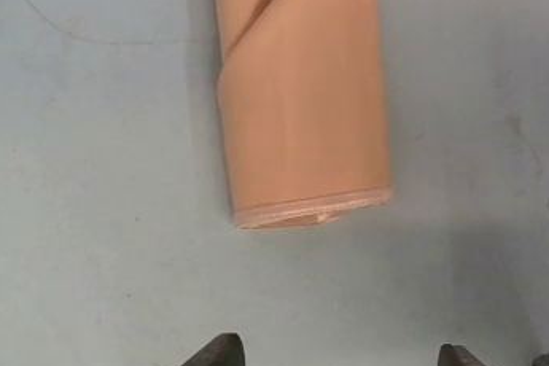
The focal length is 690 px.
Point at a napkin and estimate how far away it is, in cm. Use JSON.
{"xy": [298, 18], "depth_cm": 33.8}
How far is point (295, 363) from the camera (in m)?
0.361
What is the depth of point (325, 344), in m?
0.367
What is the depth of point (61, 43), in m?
0.323
